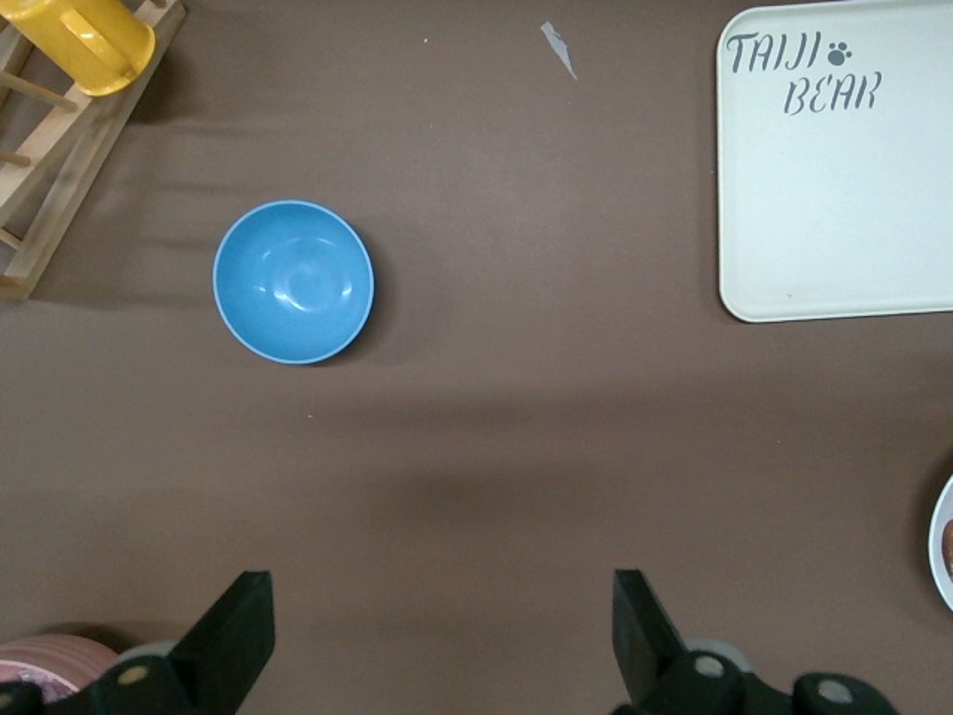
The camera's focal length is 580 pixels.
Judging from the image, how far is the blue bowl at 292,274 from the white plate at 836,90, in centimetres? 50.0 cm
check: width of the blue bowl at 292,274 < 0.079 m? No
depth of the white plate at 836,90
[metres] 0.494 m
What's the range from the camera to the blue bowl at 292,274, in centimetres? 51.2 cm
